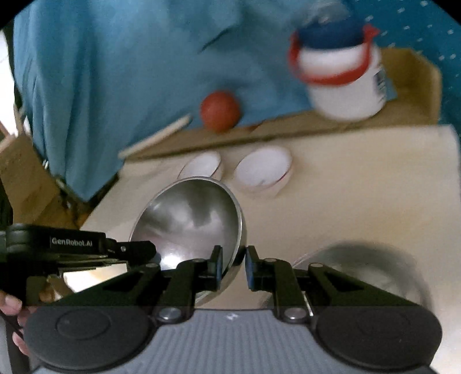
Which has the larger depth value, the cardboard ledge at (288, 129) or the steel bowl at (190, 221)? The cardboard ledge
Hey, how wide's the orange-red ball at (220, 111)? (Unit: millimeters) 67 mm
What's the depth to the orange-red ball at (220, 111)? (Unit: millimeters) 311 mm
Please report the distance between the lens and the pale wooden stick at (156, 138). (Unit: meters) 0.437 m
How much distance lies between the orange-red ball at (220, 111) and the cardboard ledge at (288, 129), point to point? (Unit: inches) 4.3 in
